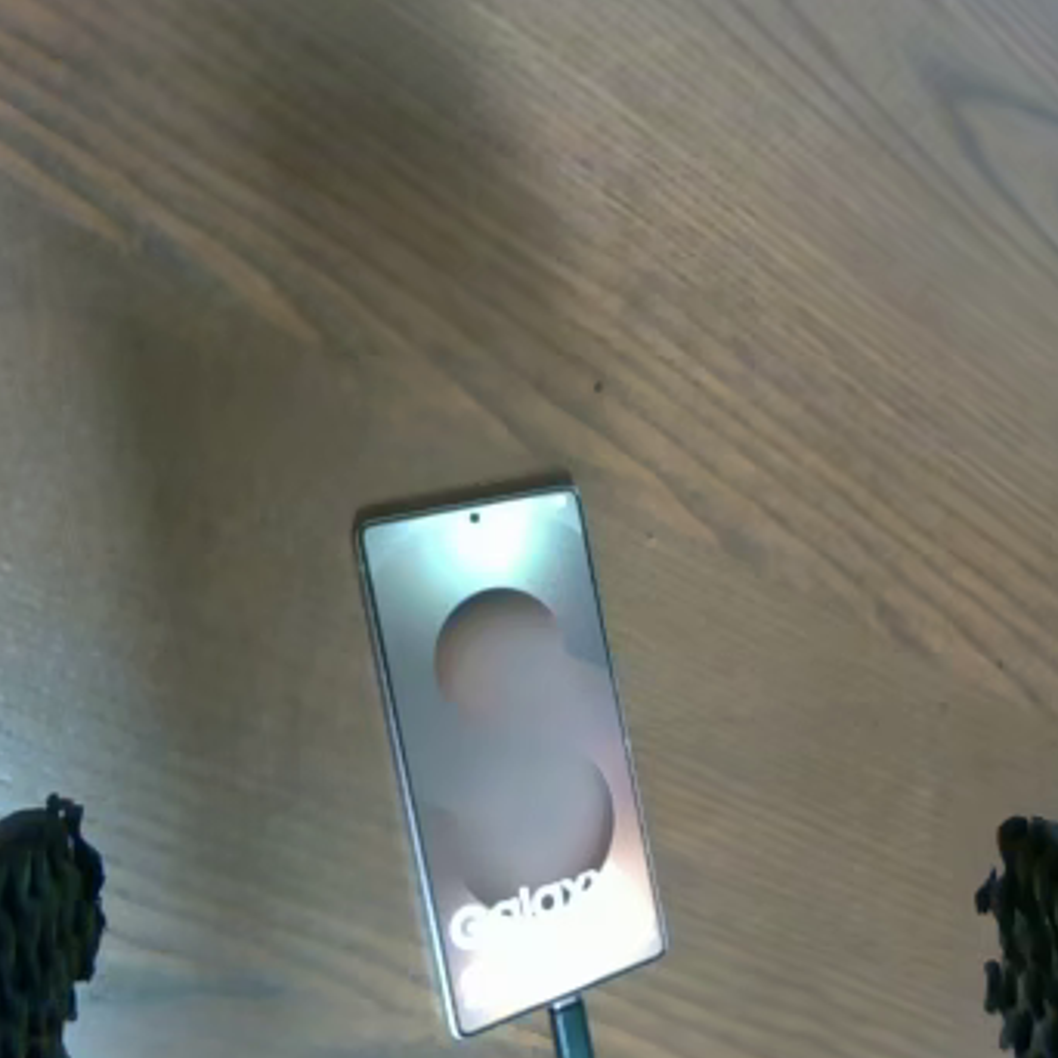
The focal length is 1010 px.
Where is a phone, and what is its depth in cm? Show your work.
Position in the image: (542, 852)
Opposite edges: (398, 779), (626, 738)
Size in the image = √((626 - 398)² + (779 - 738)²) = 232 px
Physical size ≈ 7.8 cm
Distance from the camera = focal length × physical size / size in the image = 1010 × 7.8 / 232 = 34.0 cm
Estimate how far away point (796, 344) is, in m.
0.406
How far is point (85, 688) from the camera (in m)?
0.278
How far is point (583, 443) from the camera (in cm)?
35.7
